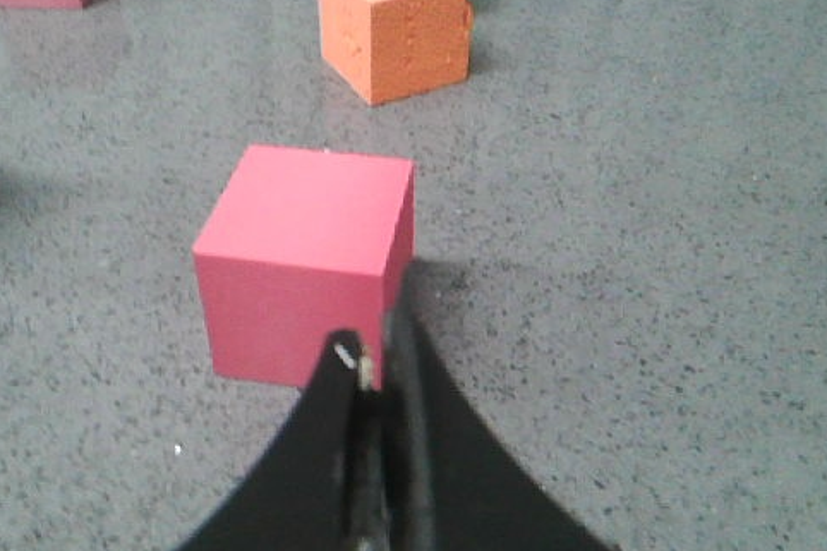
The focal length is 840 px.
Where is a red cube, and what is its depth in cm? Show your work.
Position in the image: (304, 244)
Endpoints: (290, 383), (311, 152)
Size in pixels = √((311 − 290)² + (383 − 152)²) = 232 px
Real size ≈ 8.1 cm
Depth = focal length × real size / size in pixels = 840 × 8.1 / 232 = 29.3 cm
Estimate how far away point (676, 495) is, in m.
0.259
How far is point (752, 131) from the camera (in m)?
0.415
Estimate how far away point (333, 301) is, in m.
0.265
